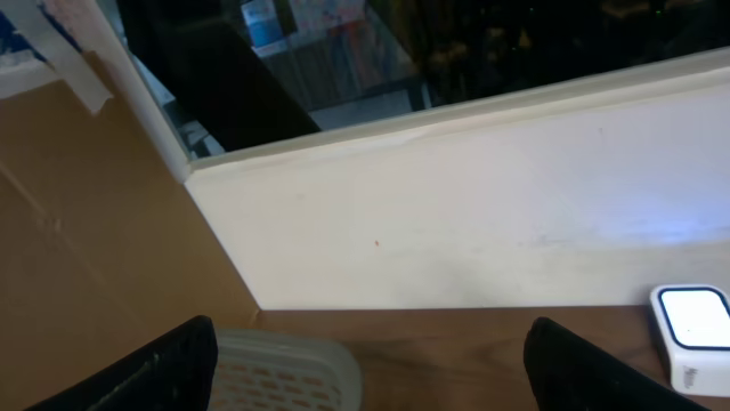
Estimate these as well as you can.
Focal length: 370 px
> How far is the white scanner at (692, 336) from me, looking through this camera, in centimeters? Tell me briefly.
I'd say 46.7 centimetres.
> Give me the depth of the spot at pixel (486, 59). Use centimeters. Tell me briefly.
Estimated at 50.5 centimetres.
> Let me know the depth of the spot at pixel (484, 150). Use centimeters. Tell me briefly.
Roughly 53.2 centimetres from the viewpoint.
> What's the depth of the spot at pixel (427, 130) in this frame, in centimeters? Tell me briefly.
It's 54.2 centimetres away.
> If you measured straight from the spot at pixel (659, 176) to the spot at pixel (83, 266) with a ruler, what would you get, in centimeters? Tell me briefly.
Around 81.6 centimetres, point to point.
> What's the camera's distance to the spot at pixel (83, 266), in centimeters? Tell me briefly.
Roughly 53.6 centimetres.
